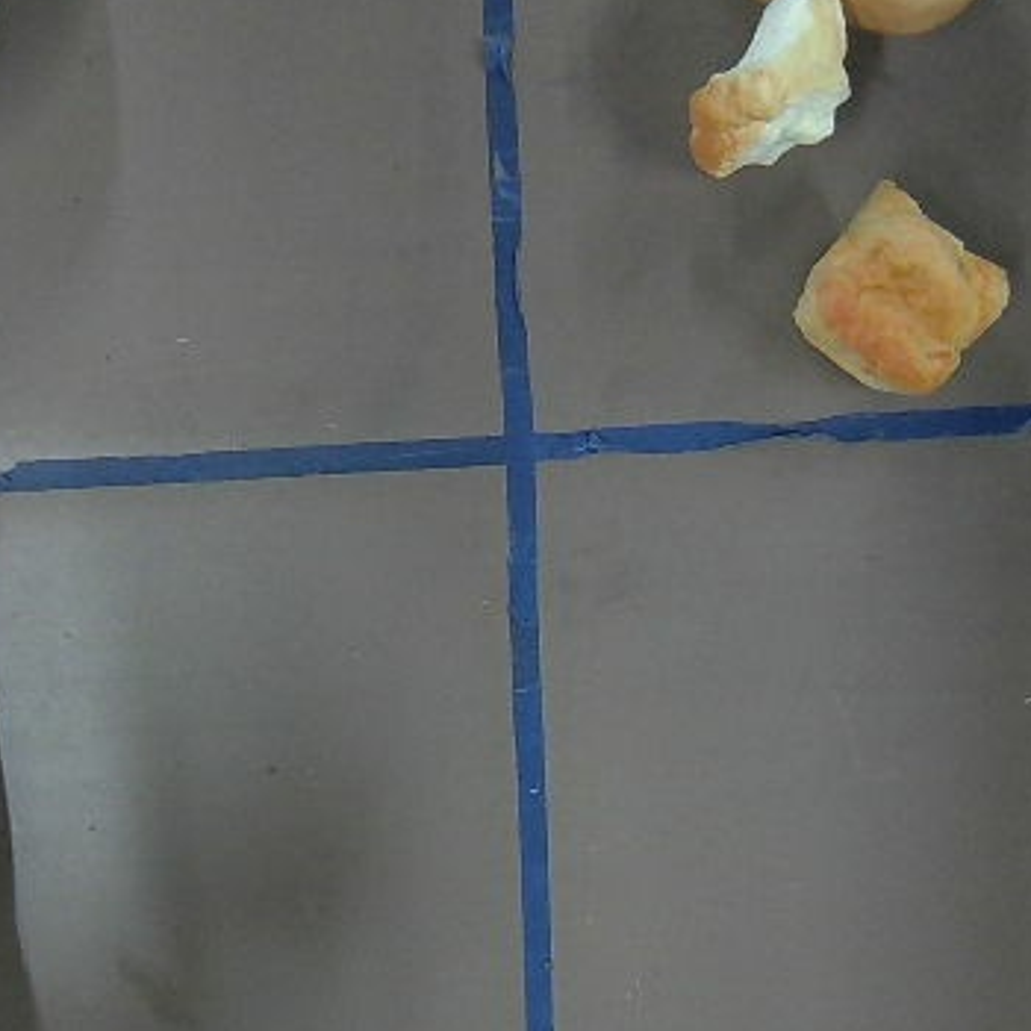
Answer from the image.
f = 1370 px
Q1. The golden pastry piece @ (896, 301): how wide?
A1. ~5.3 centimeters

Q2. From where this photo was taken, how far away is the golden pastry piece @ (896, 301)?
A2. ~42.9 centimeters

